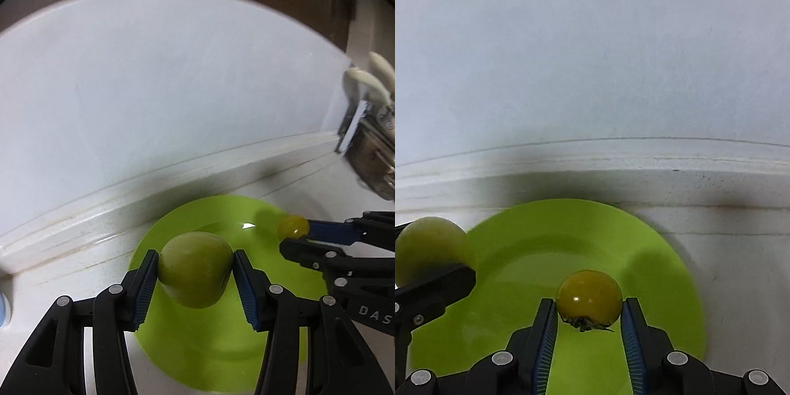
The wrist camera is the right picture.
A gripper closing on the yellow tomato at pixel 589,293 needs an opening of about 30 mm.
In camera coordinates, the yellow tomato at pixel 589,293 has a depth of 115 mm.
